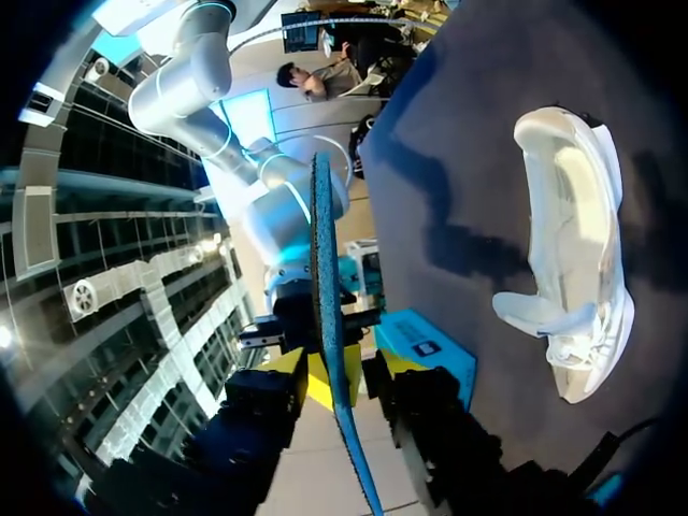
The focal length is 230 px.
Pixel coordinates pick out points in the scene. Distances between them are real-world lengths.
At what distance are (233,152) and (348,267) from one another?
159.6 cm

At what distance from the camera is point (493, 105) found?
0.21 m

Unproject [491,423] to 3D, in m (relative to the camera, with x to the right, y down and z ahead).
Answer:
(0.312, 0.334, 0.308)

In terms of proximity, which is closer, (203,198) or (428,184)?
(428,184)

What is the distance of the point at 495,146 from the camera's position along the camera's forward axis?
0.24 meters

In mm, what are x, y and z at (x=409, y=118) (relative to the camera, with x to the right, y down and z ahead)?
(161, -349, 453)

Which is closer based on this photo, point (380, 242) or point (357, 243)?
point (380, 242)

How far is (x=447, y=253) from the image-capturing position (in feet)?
1.49

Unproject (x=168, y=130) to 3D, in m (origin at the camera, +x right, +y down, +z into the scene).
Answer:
(-0.323, -0.246, 0.274)

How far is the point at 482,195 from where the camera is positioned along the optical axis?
0.30 m

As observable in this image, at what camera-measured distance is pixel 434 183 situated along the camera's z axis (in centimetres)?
43.9

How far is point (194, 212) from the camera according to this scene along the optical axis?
509.1cm

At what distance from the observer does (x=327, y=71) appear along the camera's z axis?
1413 mm

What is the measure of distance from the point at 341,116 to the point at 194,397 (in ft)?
17.97

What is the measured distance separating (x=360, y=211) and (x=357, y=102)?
1116 millimetres

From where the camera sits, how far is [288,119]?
168.4cm

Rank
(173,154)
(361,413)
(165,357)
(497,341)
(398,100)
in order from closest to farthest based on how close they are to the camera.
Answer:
1. (497,341)
2. (398,100)
3. (361,413)
4. (165,357)
5. (173,154)

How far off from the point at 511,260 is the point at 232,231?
2.46 meters

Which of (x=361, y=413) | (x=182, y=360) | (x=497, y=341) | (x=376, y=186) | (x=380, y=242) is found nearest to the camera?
(x=497, y=341)

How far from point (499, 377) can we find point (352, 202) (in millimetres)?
2162

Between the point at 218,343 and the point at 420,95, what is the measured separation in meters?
6.19

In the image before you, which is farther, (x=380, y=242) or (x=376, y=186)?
(x=380, y=242)

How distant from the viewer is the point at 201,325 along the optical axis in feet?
13.99
